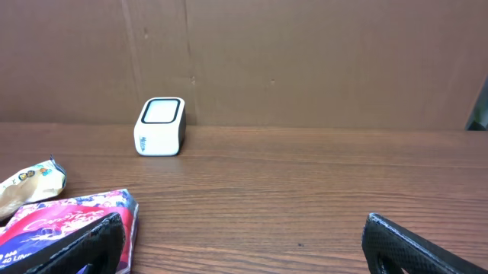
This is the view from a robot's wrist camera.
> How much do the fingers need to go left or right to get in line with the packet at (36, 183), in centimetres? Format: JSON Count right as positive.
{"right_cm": -30.9}
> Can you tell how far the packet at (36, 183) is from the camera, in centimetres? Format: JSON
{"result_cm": 36.6}
